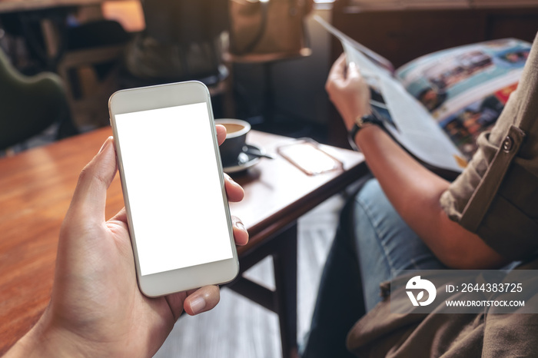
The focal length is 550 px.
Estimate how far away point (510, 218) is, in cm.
56.3
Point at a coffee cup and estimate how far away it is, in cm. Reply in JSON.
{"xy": [233, 140], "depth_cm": 70.3}
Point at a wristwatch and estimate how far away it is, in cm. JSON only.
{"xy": [361, 125], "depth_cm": 72.9}
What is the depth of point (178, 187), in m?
0.554
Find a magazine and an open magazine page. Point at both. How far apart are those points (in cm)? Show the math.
Magazine: at (440, 94), depth ≈ 103.7 cm
Open magazine page: at (402, 111), depth ≈ 81.0 cm
Difference across the image ≈ 14.1 cm
Depth difference = 103.7 - 81.0 = 22.7 cm
Straight-line distance = √(difference across the image² + depth difference²) = √(14.1² + 22.7²) = 26.7 cm
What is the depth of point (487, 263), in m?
0.614
